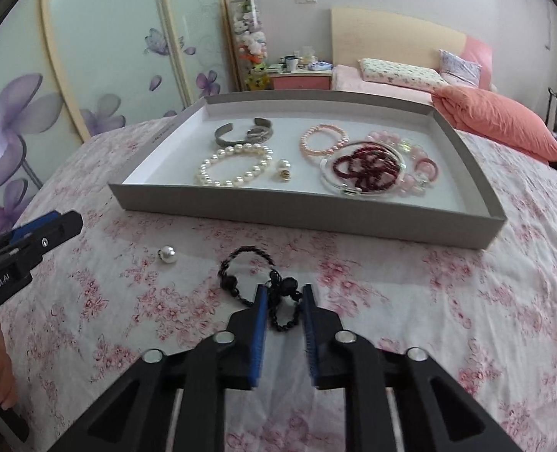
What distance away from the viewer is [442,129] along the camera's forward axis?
0.212 m

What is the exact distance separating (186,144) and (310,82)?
165.7 cm

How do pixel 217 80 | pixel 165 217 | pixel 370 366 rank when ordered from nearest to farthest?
1. pixel 370 366
2. pixel 165 217
3. pixel 217 80

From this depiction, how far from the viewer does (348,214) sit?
0.452 ft

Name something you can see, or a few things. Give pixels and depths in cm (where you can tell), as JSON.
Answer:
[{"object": "black bead bracelet", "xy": [288, 286]}, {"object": "floral cloth", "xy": [420, 310], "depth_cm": 11.3}]

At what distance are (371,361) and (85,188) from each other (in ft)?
1.231

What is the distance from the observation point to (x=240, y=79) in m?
1.911

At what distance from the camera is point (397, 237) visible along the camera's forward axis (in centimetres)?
14.2

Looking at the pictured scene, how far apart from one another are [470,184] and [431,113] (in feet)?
0.459

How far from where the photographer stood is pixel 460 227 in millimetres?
119

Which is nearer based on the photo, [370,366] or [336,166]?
[370,366]

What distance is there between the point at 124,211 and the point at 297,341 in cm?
20.2

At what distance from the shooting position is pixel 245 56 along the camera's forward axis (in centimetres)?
160.9

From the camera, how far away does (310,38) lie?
1.526 m

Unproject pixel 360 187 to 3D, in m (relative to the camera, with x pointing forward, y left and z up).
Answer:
(0.176, -0.064, 0.031)

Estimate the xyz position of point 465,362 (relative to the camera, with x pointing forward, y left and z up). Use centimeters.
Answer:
(8.5, -10.5, -7.6)

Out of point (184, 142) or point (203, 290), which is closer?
point (203, 290)

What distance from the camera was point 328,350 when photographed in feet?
0.235
